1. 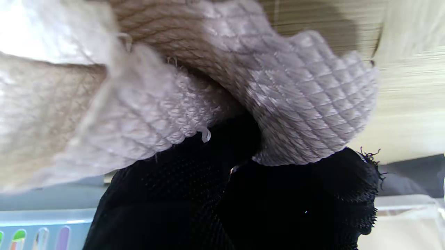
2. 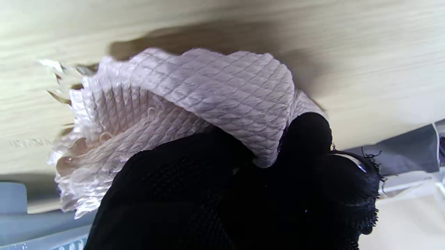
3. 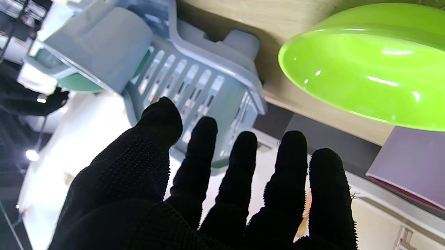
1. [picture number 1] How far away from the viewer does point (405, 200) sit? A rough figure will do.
Estimated at 498 mm.
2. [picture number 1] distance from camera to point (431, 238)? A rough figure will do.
Somewhere near 454 mm.
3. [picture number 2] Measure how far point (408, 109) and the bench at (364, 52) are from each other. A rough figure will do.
Close to 218 mm.
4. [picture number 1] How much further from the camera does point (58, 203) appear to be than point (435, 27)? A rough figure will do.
Looks like 127 mm.
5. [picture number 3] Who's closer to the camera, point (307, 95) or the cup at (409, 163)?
The closer one is the cup at (409, 163).
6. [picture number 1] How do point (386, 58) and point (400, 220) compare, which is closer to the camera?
Pretty sure it's point (386, 58).
